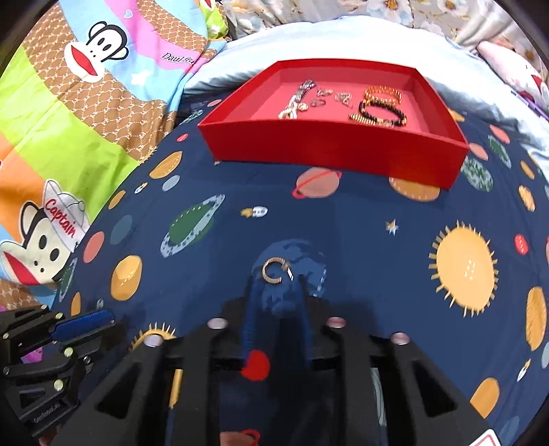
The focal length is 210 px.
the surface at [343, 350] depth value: 62 mm
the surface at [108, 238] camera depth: 201 mm
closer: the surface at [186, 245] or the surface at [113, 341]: The surface at [113, 341]
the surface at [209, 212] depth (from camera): 180 mm
